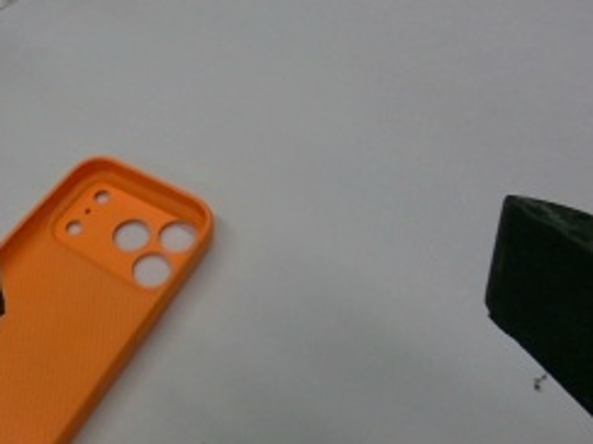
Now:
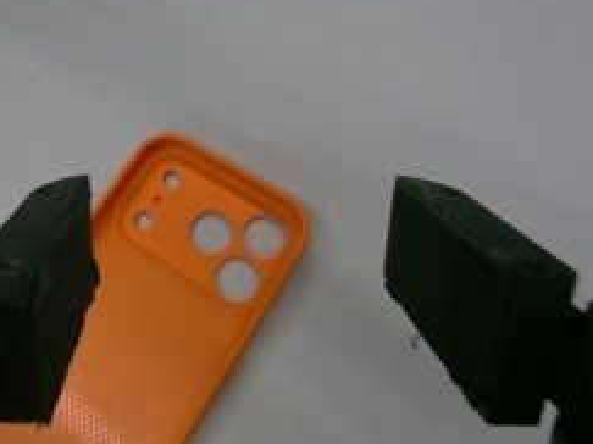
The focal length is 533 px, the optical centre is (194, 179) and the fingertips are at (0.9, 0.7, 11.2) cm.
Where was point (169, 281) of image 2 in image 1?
[91, 273]
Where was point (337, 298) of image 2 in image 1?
[239, 284]
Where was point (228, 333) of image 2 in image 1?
[139, 312]
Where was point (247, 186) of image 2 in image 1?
[164, 196]
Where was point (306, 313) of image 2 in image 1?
[212, 294]
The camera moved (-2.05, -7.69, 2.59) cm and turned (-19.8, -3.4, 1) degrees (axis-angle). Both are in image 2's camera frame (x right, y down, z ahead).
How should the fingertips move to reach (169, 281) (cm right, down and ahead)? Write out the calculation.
Match in image 1: (91, 273)
Lens distortion: small
Without the rotation = (91, 273) rotated by (19.8, 3.4, -1) degrees = (124, 88)
Disparity in y = 88 − 281 = -193 px
Pixels from centre = 88 − 179 = -91 px
Depth = (focal length × move down − pixels from centre × move ahead) ÷ disparity = (533 × (-7.69) − (-91) × 2.59) ÷ (-193) = (-4098.77 − (-235.69)) ÷ (-193) = -3863.08 ÷ (-193) = 20.0 cm
Right of the camera = (x − centre x) × depth ÷ focal length = (169 − 194) × 20.0 ÷ 533 = -0.9 cm
Down from the camera = (y − centre y) × depth ÷ focal length = (281 − 179) × 20.0 ÷ 533 = 3.8 cm
From the fingertips = (right, down, depth) − fingertips = (-0.9, 3.8, 20.0) − (0.9, 0.7, 11.2) = (-1.8, 3.1, 8.8) cm
Would the fingertips close on that exact spot? no
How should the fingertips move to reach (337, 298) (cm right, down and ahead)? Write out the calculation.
Match in image 1: (239, 284)
Lens distortion: small
Without the rotation = (239, 284) rotated by (19.8, 3.4, -1) degrees = (271, 97)
Disparity in y = 97 − 298 = -201 px
Pixels from centre = 97 − 179 = -82 px
Depth = (focal length × move down − pixels from centre × move ahead) ÷ disparity = (533 × (-7.69) − (-82) × 2.59) ÷ (-201) = (-4098.77 − (-212.38)) ÷ (-201) = -3886.39 ÷ (-201) = 19.3 cm
Right of the camera = (x − centre x) × depth ÷ focal length = (337 − 194) × 19.3 ÷ 533 = 5.2 cm
Down from the camera = (y − centre y) × depth ÷ focal length = (298 − 179) × 19.3 ÷ 533 = 4.3 cm
From the fingertips = (right, down, depth) − fingertips = (5.2, 4.3, 19.3) − (0.9, 0.7, 11.2) = (4.3, 3.6, 8.1) cm
Would the fingertips close on that exact spot? no
